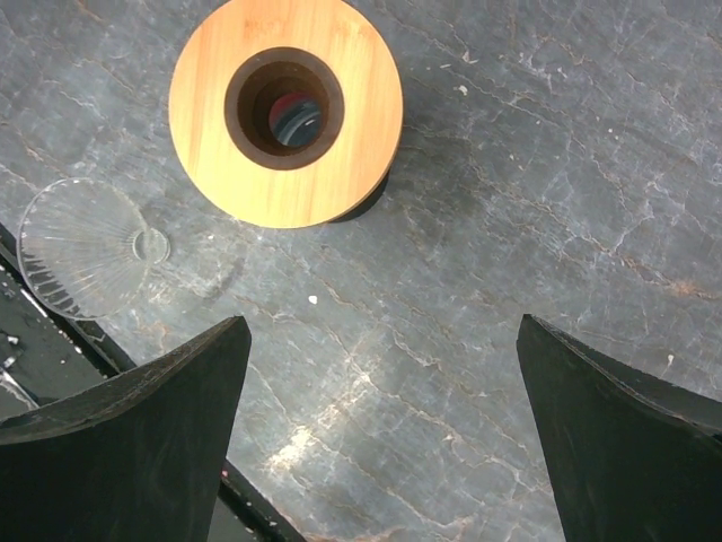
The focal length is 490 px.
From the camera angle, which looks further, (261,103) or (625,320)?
(625,320)

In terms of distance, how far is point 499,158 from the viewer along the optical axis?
37.5 cm

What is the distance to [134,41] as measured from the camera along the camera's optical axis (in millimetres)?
404

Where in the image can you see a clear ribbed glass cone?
(81, 251)

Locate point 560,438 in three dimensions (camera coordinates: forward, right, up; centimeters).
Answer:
(11.3, 4.8, -4.0)

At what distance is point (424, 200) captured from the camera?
0.384m

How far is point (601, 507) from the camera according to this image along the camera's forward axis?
90 mm

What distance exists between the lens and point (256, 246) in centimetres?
40.3

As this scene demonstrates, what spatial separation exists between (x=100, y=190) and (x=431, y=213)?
0.275 meters

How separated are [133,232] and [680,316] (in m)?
0.448

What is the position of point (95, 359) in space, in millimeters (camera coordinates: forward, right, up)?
(429, -228, -76)

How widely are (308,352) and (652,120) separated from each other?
327mm

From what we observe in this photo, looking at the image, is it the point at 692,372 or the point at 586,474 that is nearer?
the point at 586,474

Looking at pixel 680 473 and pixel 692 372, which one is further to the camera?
pixel 692 372

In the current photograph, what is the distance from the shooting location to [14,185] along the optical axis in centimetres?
42.5

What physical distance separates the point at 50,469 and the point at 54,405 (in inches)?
0.94

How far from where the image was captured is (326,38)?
0.795 ft

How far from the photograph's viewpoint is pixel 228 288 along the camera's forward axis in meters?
0.408
